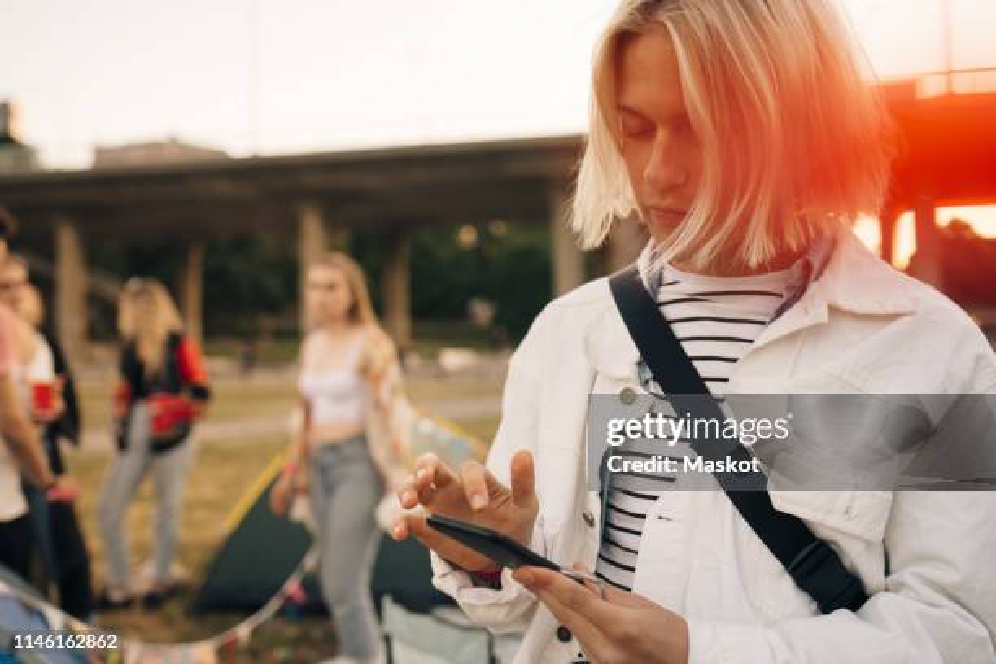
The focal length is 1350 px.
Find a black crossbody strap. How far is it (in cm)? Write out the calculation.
Pixel: (736, 487)
Edges: (609, 279), (840, 607)
Apparent size = √((840 − 609)² + (607 − 279)²) = 401 px
Physical size ≈ 33.6 cm
Distance from the camera = focal length × physical size / apparent size = 1350 × 33.6 / 401 = 113.1 cm
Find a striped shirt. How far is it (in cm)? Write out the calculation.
Pixel: (713, 357)
Edges: (602, 578), (736, 279)
Apparent size = √((736 − 602)² + (578 − 279)²) = 328 px
Physical size ≈ 29.6 cm
Distance from the camera = focal length × physical size / apparent size = 1350 × 29.6 / 328 = 121.8 cm
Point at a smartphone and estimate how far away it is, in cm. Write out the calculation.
Pixel: (500, 547)
Edges: (427, 518), (601, 586)
Apparent size = √((601 − 427)² + (586 − 518)²) = 187 px
Physical size ≈ 15.0 cm
Distance from the camera = focal length × physical size / apparent size = 1350 × 15.0 / 187 = 108.3 cm
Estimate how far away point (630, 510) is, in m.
1.211
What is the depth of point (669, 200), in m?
1.161
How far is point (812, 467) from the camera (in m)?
1.114
